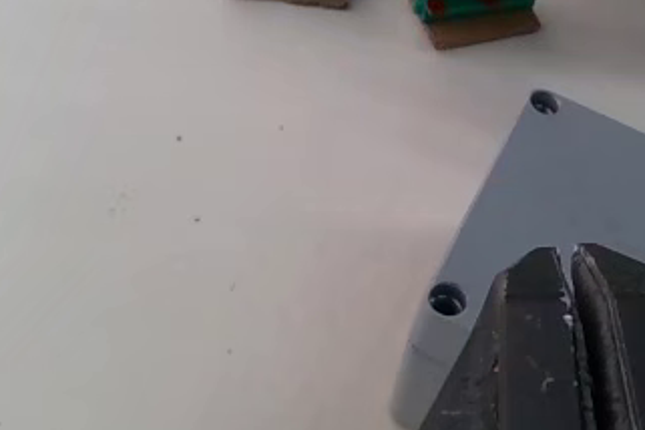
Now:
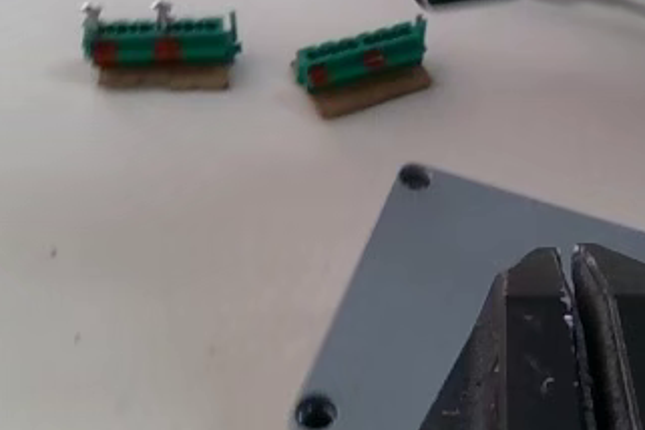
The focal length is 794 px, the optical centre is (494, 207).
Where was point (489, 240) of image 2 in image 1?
[611, 170]
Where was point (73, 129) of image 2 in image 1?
[202, 27]
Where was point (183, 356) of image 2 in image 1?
[295, 249]
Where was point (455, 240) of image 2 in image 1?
[580, 165]
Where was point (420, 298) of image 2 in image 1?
[547, 213]
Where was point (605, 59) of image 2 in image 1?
out of view
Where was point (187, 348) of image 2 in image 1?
[299, 242]
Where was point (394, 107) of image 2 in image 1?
[503, 47]
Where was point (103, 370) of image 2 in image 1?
[221, 251]
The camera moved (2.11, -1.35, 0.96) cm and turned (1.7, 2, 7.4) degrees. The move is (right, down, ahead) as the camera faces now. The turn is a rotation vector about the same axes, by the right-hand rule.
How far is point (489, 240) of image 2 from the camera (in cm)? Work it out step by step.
Same point in image 1: (611, 170)
Lens distortion: small
With the camera's turn undone = (611, 170) rotated by (-1.7, -2, -7.4) degrees = (579, 181)
Shift in x = 579 - 489 = 90 px
Pixels from centre = 579 - 494 = 85 px
Depth = (focal length · move right - pixels from centre · move ahead) / shift = (794 · 2.11 - 85 · 0.96) / 90 = (1675.34 - 81.6) / 90 = 1593.74 / 90 = 17.7 cm
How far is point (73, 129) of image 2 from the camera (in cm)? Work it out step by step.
Same point in image 1: (202, 27)
Lens distortion: small
With the camera's turn undone = (202, 27) rotated by (-1.7, -2, -7.4) degrees = (152, 90)
Shift in x = 152 - 73 = 79 px
Pixels from centre = 152 - 494 = -342 px
Depth = (focal length · move right - pixels from centre · move ahead) / shift = (794 · 2.11 - (-342) · 0.96) / 79 = (1675.34 - (-328.32)) / 79 = 2003.66 / 79 = 25.4 cm
